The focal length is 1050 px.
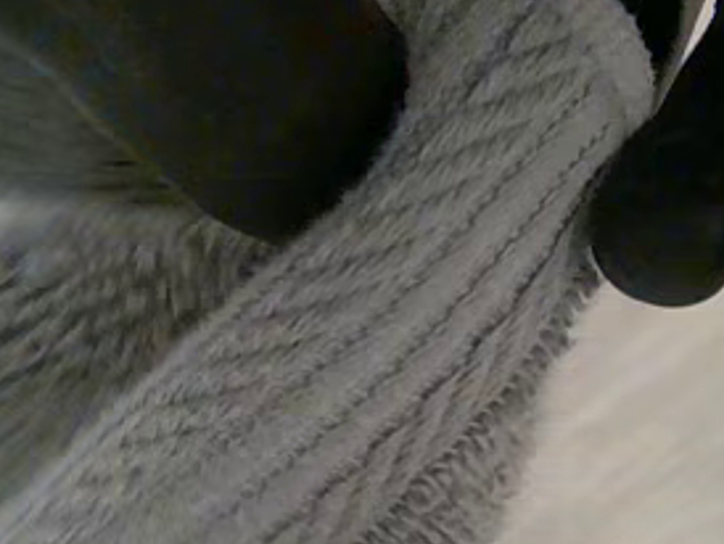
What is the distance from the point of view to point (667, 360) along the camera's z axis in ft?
1.757

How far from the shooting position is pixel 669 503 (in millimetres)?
513

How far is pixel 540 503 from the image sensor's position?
1.761ft

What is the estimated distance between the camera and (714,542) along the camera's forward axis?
0.499 meters

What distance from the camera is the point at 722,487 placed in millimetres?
505

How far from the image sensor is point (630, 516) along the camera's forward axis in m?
0.518
